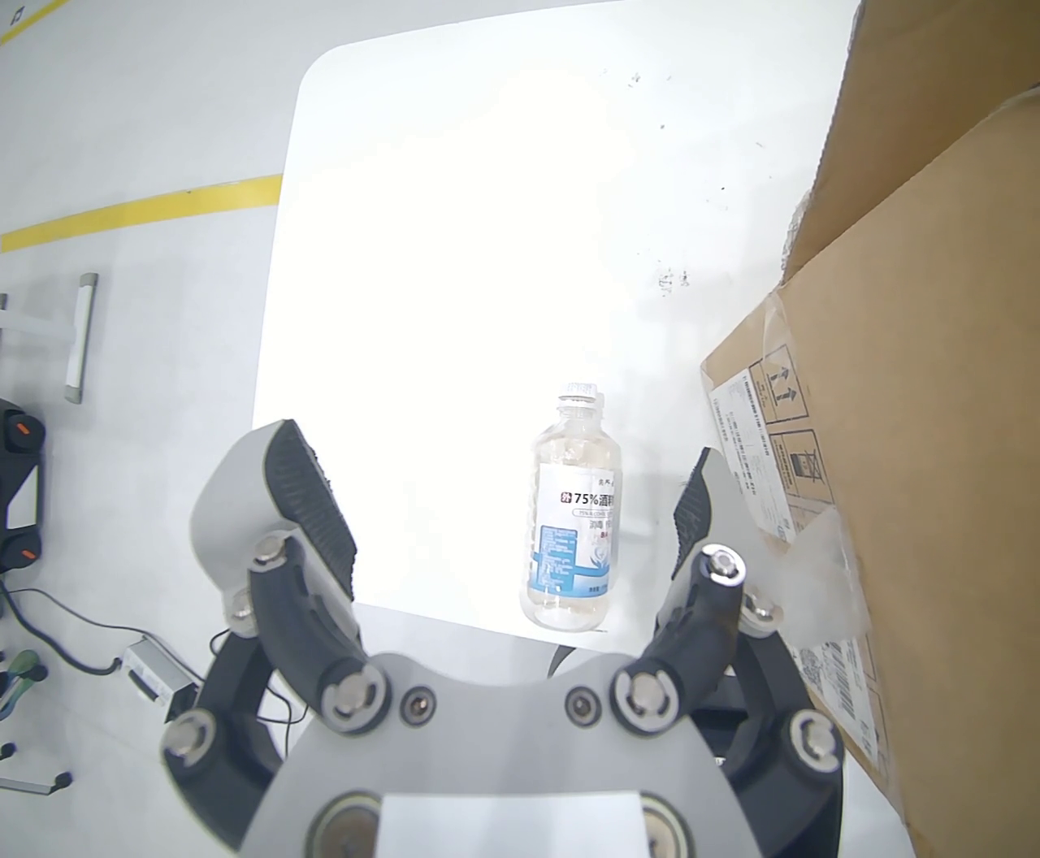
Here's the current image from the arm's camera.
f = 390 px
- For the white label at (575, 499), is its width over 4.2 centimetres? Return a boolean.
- True
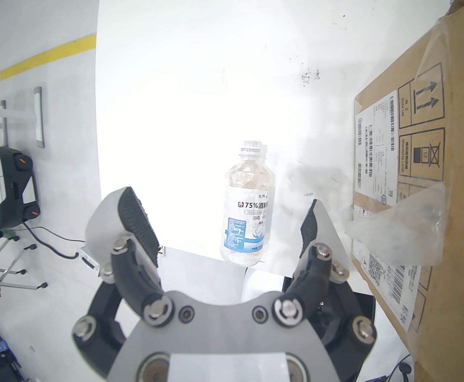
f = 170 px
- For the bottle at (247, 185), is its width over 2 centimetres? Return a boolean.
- True
